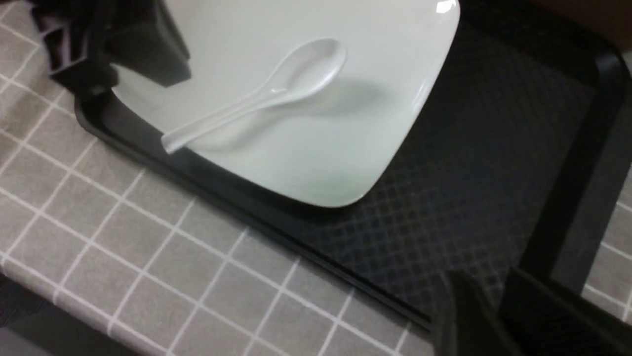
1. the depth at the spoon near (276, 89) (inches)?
15 in
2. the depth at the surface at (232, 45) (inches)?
15 in
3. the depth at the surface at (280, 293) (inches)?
13 in
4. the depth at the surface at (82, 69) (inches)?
8 in
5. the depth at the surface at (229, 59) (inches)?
15 in
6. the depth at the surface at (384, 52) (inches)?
15 in
